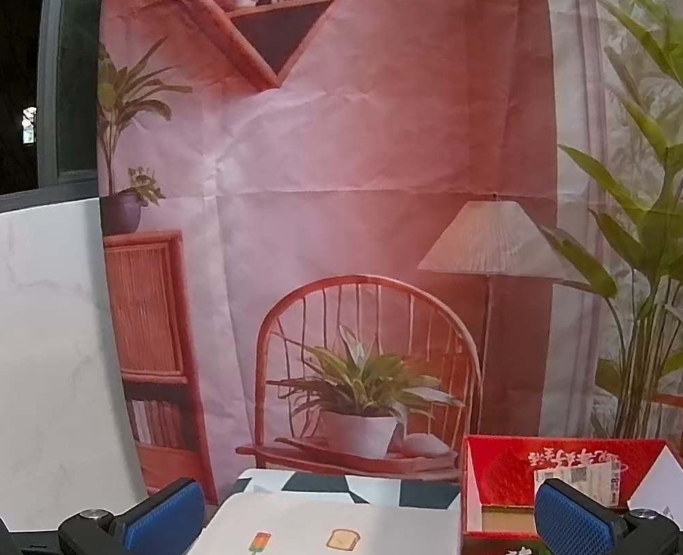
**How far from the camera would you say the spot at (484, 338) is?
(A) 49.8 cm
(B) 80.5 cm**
(B)

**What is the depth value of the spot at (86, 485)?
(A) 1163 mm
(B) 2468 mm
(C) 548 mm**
(A)

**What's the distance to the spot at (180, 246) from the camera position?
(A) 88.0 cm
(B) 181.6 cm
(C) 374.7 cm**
(A)

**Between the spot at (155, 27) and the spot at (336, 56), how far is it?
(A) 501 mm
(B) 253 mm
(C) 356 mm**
(C)

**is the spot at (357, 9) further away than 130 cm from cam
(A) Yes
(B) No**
(B)

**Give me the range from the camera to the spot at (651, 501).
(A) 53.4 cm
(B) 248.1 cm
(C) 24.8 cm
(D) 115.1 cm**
(A)

